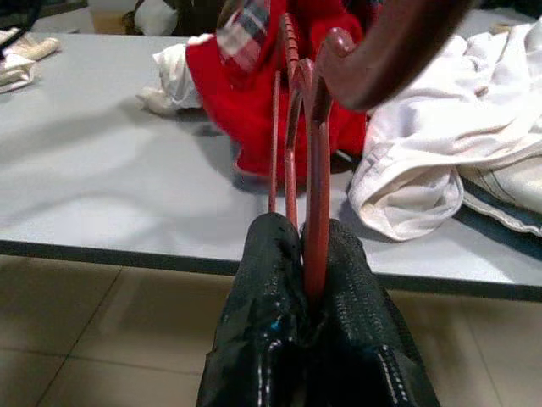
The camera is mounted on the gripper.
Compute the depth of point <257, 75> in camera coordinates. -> 27.9 cm, roughly.
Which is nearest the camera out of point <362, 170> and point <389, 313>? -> Going with point <389, 313>.
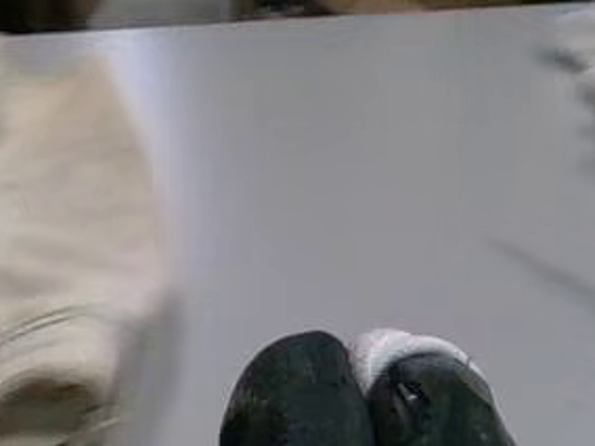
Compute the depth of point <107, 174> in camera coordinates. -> 45.1 cm, roughly.
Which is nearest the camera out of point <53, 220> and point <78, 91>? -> Going with point <53, 220>.
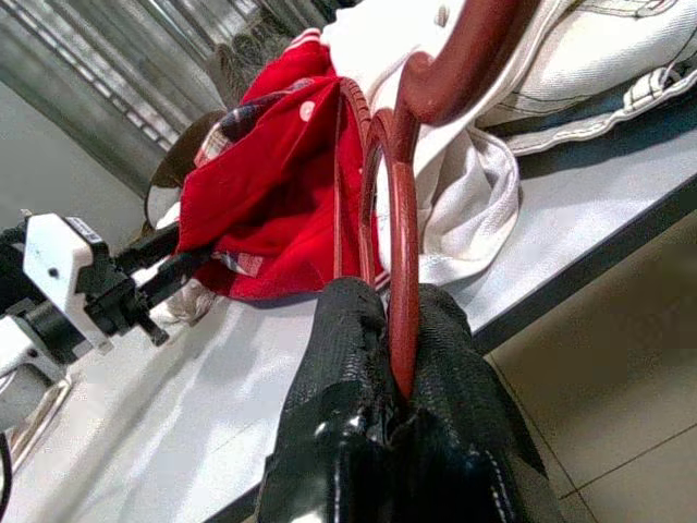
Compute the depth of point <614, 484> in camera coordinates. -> 76.3 cm, roughly.
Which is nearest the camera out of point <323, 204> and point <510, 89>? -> Going with point <510, 89>.
